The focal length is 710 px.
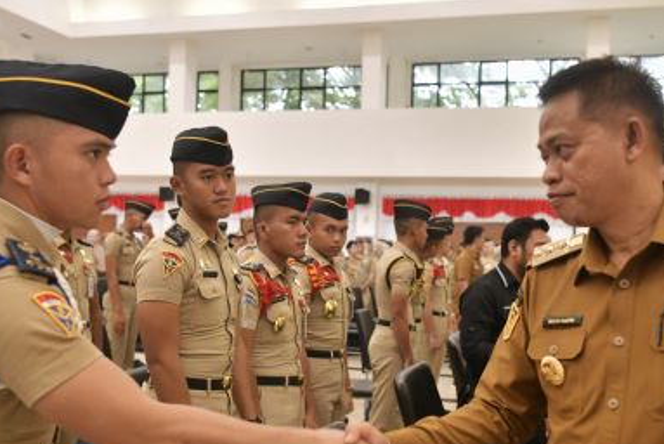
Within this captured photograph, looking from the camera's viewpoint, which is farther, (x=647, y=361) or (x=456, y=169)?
(x=456, y=169)

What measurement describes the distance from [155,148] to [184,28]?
2435 mm

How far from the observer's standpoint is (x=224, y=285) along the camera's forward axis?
2601 mm

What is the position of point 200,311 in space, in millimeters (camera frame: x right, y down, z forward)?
(-459, 313, 2500)

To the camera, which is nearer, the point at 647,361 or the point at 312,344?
the point at 647,361

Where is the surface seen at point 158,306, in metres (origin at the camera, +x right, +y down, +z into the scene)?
(-0.56, 0.27, 2.33)

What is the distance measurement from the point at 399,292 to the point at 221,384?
2.51m

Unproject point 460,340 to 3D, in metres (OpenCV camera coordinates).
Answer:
(0.70, 0.65, 3.82)

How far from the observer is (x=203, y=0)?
14.9 meters

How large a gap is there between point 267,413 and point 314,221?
4.58 ft

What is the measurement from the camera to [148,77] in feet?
58.0

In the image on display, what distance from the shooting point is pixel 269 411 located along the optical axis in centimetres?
300

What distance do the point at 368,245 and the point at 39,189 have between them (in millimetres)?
11008

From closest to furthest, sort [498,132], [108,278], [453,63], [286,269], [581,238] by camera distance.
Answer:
[581,238] → [286,269] → [108,278] → [498,132] → [453,63]

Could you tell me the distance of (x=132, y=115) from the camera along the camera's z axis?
14.9m

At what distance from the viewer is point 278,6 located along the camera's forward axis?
1432 cm

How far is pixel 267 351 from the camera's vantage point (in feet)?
10.0

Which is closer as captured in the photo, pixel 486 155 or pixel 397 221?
pixel 397 221

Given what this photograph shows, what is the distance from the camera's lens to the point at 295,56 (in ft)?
52.0

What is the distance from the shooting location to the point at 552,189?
1.41 meters

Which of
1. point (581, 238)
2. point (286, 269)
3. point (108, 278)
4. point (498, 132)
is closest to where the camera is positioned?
point (581, 238)

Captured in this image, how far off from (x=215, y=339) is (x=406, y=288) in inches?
99.6

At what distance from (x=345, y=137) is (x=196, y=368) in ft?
36.5
